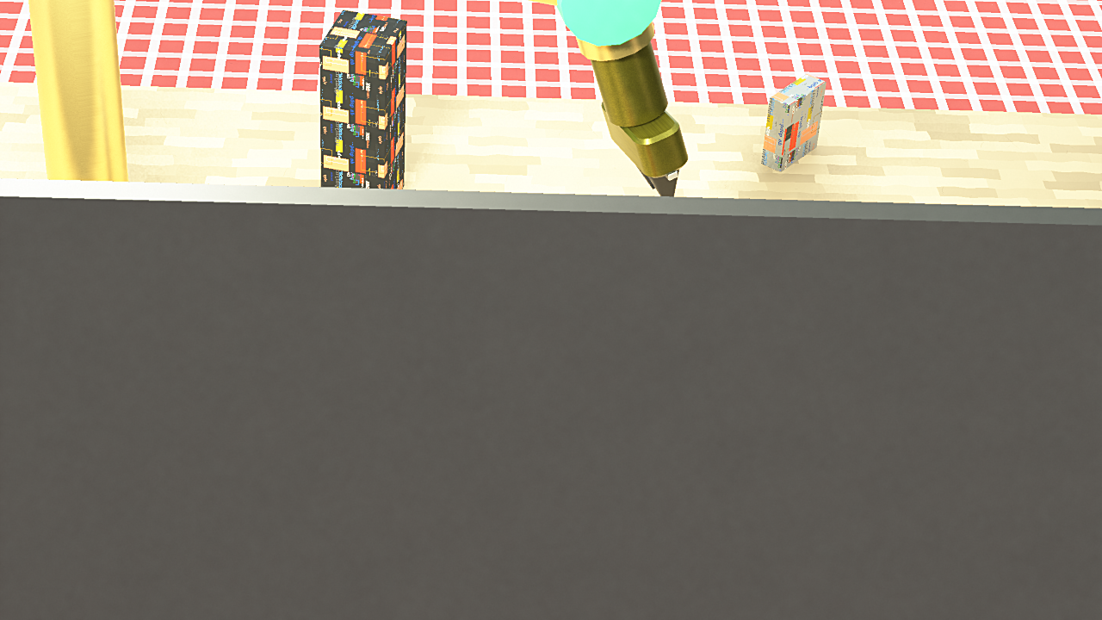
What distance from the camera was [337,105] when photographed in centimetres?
221.8

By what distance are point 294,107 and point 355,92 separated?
0.278m

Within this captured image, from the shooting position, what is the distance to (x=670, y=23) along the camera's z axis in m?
3.916

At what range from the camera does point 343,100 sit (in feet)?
7.259

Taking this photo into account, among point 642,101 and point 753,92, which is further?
point 753,92

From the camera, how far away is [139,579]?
1590 millimetres

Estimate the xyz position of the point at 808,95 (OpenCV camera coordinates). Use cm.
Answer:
(27.9, -23.2, 238.5)

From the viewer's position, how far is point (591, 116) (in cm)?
248.4

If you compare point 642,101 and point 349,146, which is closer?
point 642,101

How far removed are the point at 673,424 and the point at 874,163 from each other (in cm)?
98.8

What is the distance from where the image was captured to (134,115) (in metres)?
2.433

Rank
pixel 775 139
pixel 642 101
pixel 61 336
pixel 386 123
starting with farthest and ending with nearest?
pixel 775 139
pixel 386 123
pixel 642 101
pixel 61 336

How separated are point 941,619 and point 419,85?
2206 millimetres

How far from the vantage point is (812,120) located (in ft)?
7.933

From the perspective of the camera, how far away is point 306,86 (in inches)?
144.78

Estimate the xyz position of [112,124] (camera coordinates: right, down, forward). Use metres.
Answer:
(-0.378, -0.160, 1.902)

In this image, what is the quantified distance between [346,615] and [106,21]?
562 millimetres
